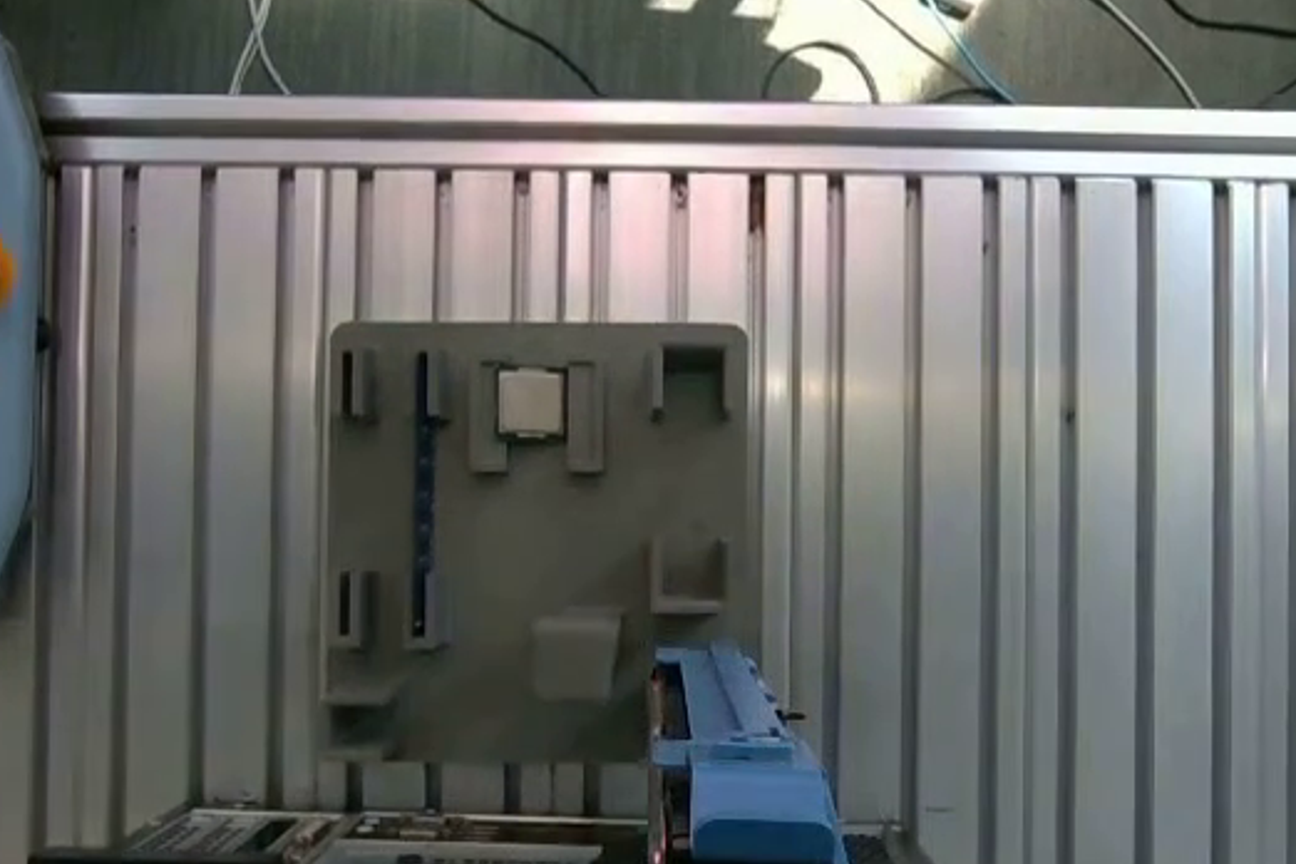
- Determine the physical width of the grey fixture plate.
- 21.5 cm
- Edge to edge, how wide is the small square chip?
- 3.1 cm
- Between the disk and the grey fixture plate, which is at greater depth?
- The grey fixture plate
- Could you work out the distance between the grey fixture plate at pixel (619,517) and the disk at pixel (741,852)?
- 36.4 cm
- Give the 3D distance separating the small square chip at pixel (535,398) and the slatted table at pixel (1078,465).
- 27.7 cm
